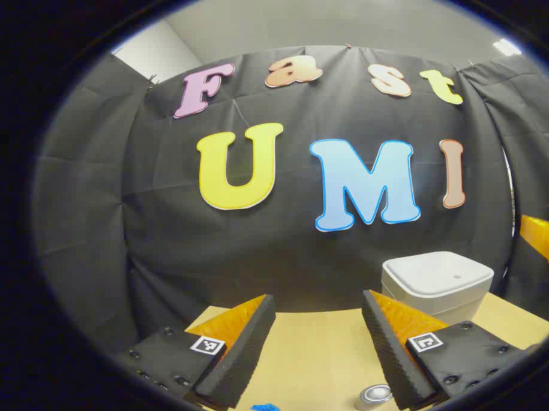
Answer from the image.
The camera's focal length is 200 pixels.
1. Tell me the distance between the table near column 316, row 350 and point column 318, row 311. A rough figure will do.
212mm.
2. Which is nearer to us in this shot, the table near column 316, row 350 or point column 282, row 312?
The table near column 316, row 350.
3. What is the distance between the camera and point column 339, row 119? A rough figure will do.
619mm.
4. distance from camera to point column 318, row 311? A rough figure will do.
610mm.
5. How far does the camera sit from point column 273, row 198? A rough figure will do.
654mm.
